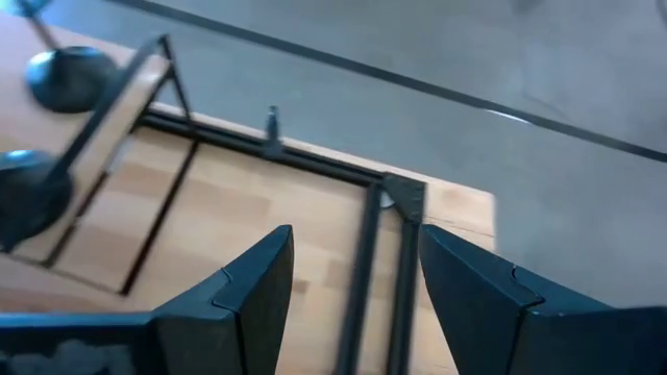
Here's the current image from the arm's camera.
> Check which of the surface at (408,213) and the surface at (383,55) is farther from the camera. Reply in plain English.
From the camera's viewpoint, the farther of the surface at (408,213) and the surface at (383,55) is the surface at (383,55).
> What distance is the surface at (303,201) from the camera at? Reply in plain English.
The surface at (303,201) lies at roughly 0.44 m from the camera.
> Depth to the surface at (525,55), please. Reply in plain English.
The camera depth at the surface at (525,55) is 2.07 m.
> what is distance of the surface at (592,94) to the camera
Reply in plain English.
The surface at (592,94) lies at roughly 2.00 m from the camera.
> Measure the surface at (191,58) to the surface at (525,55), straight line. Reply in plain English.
Going straight from the surface at (191,58) to the surface at (525,55) covers 1.93 m.
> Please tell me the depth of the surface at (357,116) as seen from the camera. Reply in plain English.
Measured from the camera, the surface at (357,116) is 1.63 m away.
